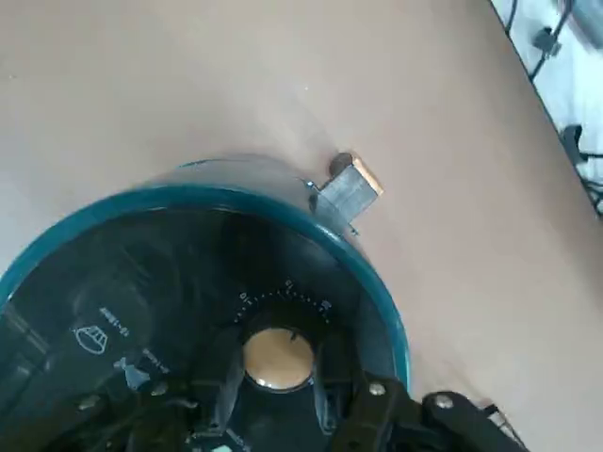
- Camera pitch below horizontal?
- approximately 78 deg
